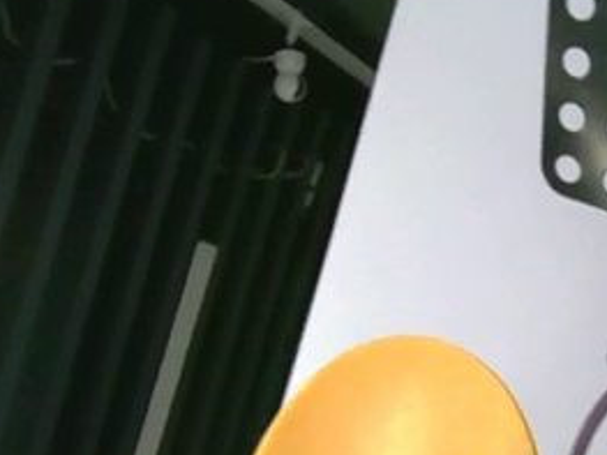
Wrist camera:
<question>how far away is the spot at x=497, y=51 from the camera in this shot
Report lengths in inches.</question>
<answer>37.7 in or so.</answer>
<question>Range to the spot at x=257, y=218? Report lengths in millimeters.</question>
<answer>2875 mm or so.</answer>
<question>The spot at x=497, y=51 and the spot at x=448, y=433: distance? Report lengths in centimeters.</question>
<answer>Looks like 84.4 cm.</answer>
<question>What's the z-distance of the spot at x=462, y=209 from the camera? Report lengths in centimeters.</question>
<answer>Estimated at 95.0 cm.</answer>
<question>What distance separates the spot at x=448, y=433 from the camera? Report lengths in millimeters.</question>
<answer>About 152 mm.</answer>
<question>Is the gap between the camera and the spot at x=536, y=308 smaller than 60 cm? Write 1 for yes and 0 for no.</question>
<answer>0</answer>
